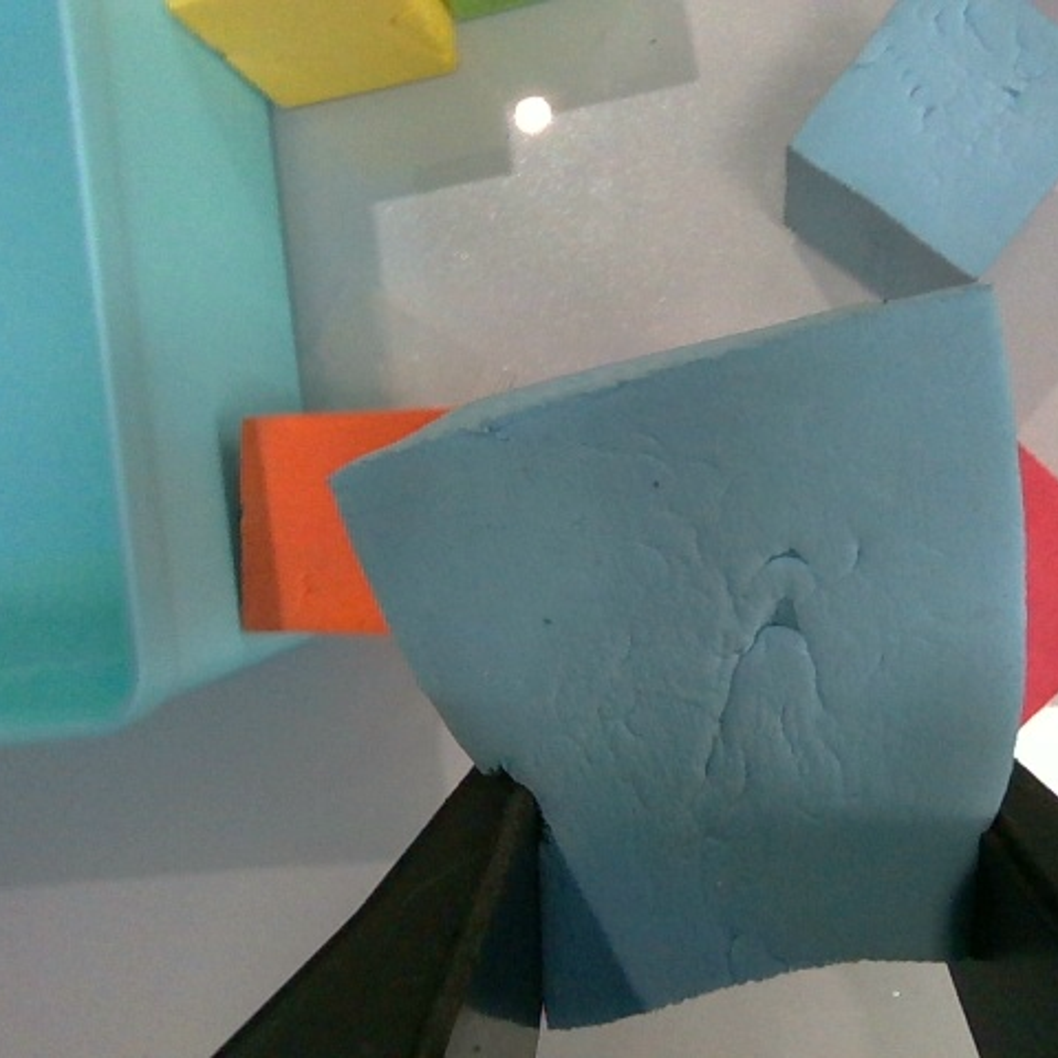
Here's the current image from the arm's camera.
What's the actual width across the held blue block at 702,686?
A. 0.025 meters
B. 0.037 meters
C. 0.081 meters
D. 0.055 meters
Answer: D.
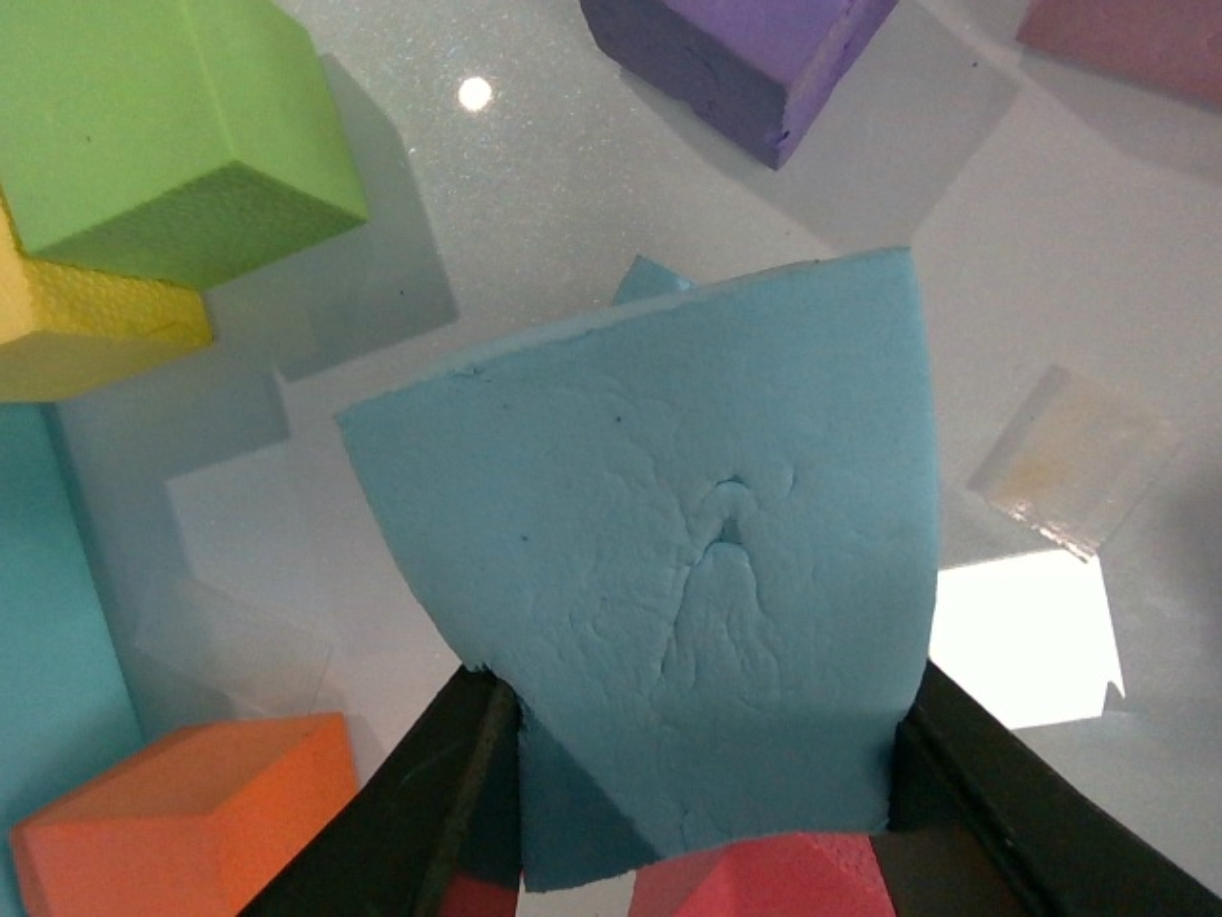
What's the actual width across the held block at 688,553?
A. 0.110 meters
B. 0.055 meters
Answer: B.
